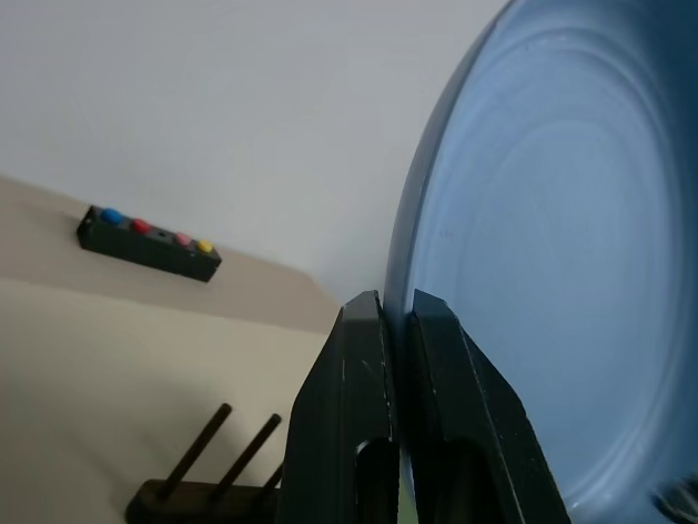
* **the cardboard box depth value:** cardboard box not found
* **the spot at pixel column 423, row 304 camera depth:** 82 millimetres
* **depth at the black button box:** 519 millimetres
